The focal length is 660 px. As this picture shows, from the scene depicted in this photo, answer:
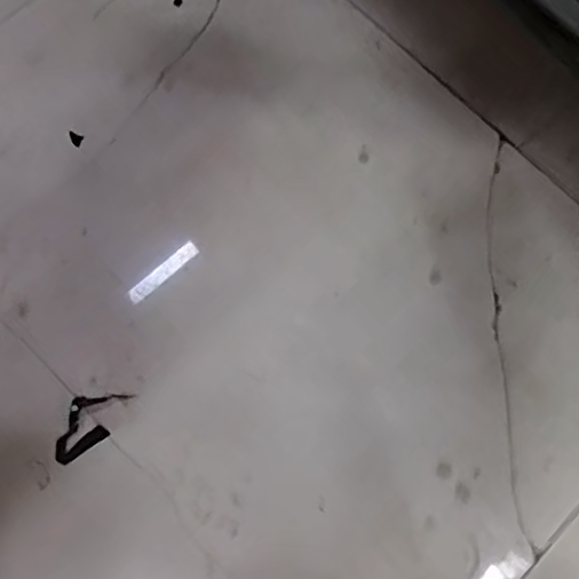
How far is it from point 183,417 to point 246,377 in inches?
2.10

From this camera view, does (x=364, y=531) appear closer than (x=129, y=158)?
Yes

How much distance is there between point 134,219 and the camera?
0.516 metres

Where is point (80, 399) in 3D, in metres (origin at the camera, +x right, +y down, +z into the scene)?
(-0.150, 0.079, 0.483)

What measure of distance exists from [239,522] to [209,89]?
33.9 centimetres

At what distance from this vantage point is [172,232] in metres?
0.512

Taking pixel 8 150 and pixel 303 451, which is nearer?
pixel 303 451

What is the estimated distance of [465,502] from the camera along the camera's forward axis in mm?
466

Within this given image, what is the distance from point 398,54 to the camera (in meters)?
0.559

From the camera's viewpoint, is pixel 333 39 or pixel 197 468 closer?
pixel 197 468

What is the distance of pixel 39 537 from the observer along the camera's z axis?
468 millimetres

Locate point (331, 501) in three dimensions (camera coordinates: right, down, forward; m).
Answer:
(0.030, 0.149, 0.466)

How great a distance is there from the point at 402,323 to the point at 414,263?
0.049 meters

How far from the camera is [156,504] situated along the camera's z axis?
0.474m

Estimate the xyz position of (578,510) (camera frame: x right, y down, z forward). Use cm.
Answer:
(20.6, 15.7, 46.3)

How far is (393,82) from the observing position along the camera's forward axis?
0.551m

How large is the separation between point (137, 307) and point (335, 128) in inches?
8.40

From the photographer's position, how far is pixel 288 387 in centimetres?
48.5

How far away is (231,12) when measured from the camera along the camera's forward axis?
1.853ft

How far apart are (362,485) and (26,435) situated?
0.786 feet

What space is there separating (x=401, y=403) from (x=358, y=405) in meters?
0.031
